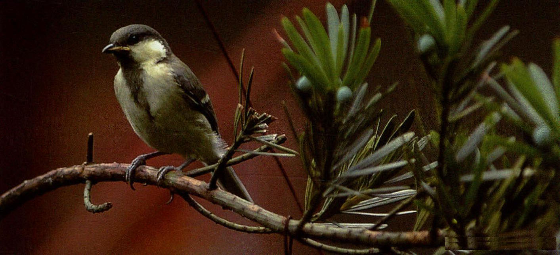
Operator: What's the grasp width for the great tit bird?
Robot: Probably around 4.5 cm.
